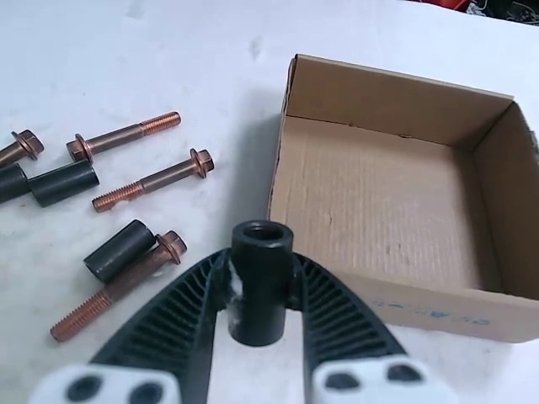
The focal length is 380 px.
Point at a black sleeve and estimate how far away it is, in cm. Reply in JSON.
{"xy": [261, 285], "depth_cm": 11.7}
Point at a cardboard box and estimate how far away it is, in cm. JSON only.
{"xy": [396, 87], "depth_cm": 24.5}
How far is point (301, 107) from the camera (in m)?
0.267
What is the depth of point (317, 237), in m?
0.226
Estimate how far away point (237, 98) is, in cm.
28.4
